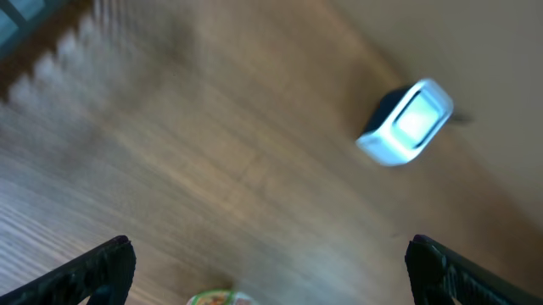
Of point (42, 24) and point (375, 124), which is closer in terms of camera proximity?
point (42, 24)

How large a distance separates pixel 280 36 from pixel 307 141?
0.562 ft

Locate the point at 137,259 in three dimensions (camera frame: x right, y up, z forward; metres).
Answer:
(-0.173, -0.138, 0.353)

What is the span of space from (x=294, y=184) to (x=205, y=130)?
16.1 cm

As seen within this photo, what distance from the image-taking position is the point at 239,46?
0.411 meters

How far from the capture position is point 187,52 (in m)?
0.383

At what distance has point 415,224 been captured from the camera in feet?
1.742

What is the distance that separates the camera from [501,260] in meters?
0.627

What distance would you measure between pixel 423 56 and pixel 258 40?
0.278 metres

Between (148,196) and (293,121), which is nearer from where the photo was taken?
(148,196)

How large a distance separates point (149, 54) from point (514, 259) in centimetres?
87.7

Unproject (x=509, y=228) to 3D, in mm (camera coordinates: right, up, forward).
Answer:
(559, -177, 640)

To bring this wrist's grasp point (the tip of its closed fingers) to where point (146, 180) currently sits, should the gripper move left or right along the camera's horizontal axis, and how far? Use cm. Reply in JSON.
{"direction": "left", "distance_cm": 16.3}

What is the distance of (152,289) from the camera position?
1.176 feet

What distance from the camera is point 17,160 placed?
311 mm

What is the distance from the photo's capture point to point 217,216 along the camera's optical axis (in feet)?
1.285

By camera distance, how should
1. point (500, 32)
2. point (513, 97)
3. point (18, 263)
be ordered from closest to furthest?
point (18, 263), point (500, 32), point (513, 97)

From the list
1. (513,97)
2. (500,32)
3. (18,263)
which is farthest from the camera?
(513,97)

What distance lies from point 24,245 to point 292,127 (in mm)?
370

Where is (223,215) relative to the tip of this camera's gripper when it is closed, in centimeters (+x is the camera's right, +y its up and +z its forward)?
(-6.8, -5.6, 30.0)

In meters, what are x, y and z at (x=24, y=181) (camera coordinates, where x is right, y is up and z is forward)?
(-0.284, -0.033, 0.312)

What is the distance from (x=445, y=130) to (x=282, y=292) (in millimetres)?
454

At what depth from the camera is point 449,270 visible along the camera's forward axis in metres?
0.073

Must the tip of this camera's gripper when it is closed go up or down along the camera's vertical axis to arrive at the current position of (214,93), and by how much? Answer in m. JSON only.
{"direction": "up", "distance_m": 0.119}

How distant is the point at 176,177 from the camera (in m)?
0.373

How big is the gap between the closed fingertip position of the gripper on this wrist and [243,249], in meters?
0.330

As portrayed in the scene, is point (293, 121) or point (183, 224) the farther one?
point (293, 121)
